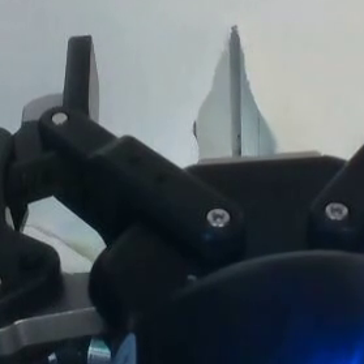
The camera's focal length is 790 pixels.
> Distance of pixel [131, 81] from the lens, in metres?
0.672 m
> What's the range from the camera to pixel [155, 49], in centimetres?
64.9 cm
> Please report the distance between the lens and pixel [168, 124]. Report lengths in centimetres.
70.6 cm
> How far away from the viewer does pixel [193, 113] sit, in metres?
0.695 m
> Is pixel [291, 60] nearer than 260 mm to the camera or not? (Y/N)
N
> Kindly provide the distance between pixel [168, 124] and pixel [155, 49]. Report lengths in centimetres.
8.2 cm
